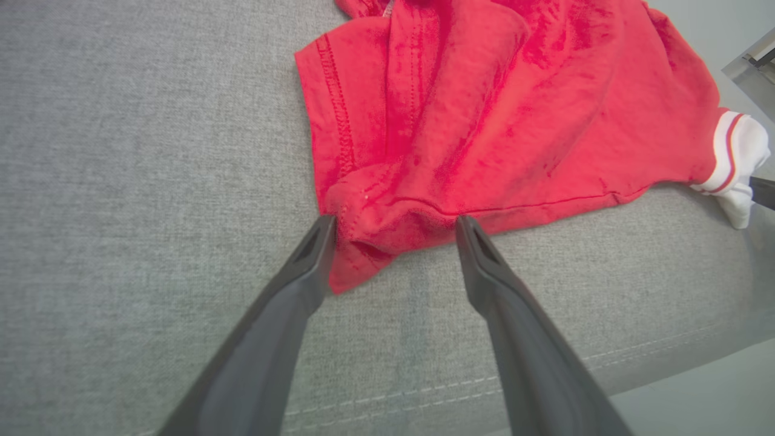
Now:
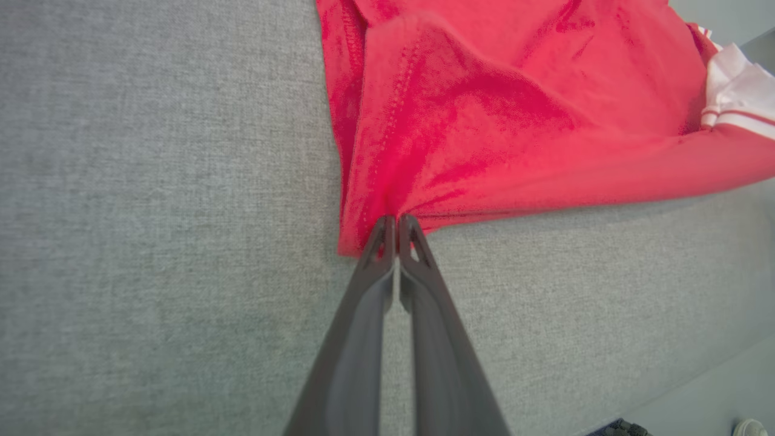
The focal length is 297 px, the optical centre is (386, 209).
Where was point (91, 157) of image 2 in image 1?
[107, 42]
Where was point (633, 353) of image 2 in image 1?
[623, 267]
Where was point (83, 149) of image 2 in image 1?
[103, 37]
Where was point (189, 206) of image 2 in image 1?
[176, 77]
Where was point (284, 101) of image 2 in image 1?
[262, 25]
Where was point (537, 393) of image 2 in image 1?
hidden
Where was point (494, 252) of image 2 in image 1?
hidden
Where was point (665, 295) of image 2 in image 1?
[648, 217]
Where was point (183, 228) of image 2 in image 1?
[168, 90]
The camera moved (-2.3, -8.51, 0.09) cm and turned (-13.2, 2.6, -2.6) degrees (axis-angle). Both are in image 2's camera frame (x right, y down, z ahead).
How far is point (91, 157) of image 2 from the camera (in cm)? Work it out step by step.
Same point in image 1: (107, 42)
Lens distortion: too large to triangulate
Depth ≈ 9.3 cm
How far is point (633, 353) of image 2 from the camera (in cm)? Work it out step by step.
Same point in image 1: (623, 267)
Lens distortion: too large to triangulate
Depth ≈ 16.8 cm
